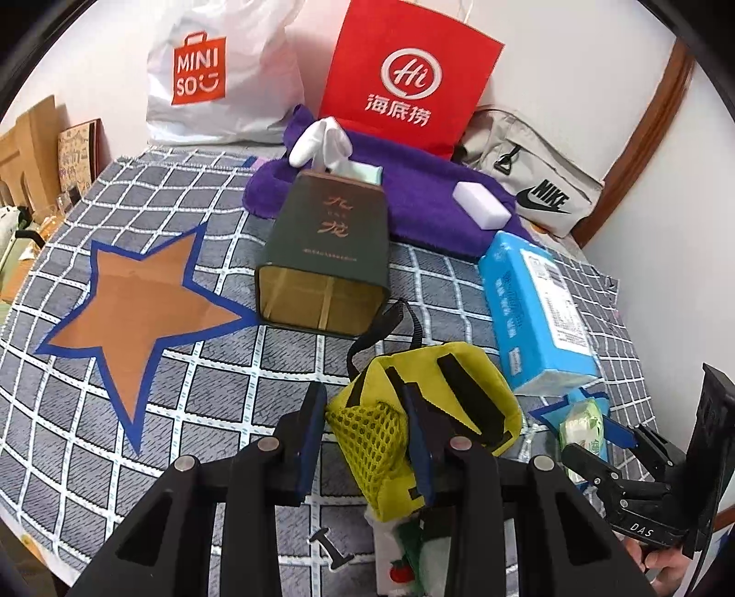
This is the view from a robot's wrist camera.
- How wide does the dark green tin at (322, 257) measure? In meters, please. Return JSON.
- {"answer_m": 0.075}
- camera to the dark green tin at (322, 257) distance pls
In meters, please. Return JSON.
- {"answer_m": 0.157}
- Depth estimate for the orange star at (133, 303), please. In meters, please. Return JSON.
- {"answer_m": 0.163}
